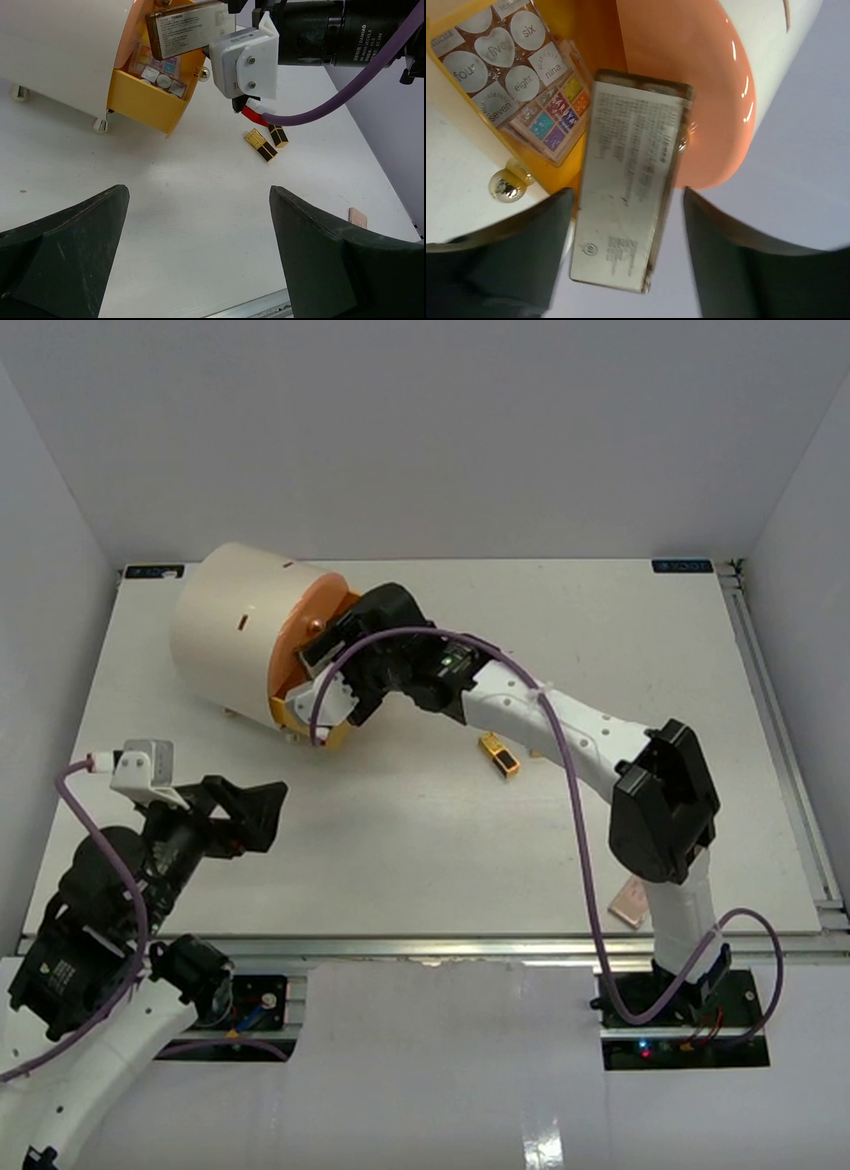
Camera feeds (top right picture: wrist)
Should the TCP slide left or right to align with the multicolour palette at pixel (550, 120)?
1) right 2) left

2

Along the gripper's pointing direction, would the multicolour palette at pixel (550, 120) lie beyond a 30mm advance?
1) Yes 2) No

1

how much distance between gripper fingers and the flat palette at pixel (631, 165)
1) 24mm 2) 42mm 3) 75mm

1

